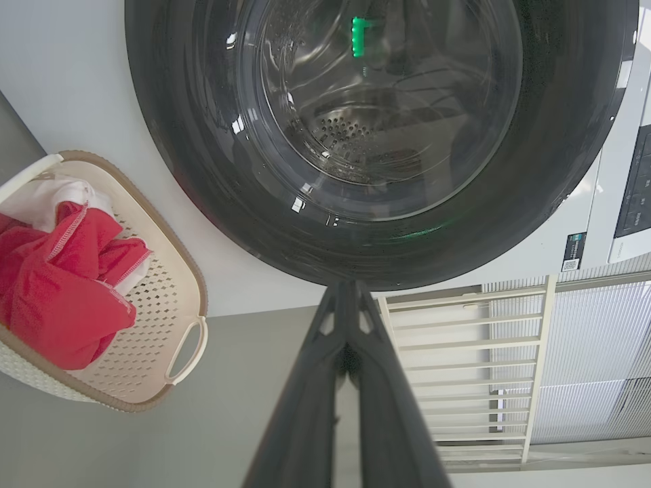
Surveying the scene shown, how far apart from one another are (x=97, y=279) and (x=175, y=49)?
10.48 inches

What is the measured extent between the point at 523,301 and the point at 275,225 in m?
1.563

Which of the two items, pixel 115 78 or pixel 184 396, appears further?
pixel 184 396

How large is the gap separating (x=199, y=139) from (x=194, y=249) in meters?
0.176

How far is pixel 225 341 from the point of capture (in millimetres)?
810

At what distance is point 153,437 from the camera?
58.3 cm

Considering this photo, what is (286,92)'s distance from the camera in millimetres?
382

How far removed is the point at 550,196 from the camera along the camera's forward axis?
1.120 feet

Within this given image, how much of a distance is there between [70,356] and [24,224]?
154 mm

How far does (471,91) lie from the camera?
34.3cm

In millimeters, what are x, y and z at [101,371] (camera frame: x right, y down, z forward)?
(-297, 170, 451)

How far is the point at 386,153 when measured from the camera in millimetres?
408

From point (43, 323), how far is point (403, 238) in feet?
1.329

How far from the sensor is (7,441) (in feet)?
1.232

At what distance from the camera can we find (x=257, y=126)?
394 millimetres

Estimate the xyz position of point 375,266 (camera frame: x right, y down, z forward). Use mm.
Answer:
(67, 30, 441)

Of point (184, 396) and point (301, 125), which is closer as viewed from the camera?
point (301, 125)

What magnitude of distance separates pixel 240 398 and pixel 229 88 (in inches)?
29.22

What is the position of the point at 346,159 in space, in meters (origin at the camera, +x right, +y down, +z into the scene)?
(0.027, -0.108, 0.422)

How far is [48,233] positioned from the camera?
1.177ft
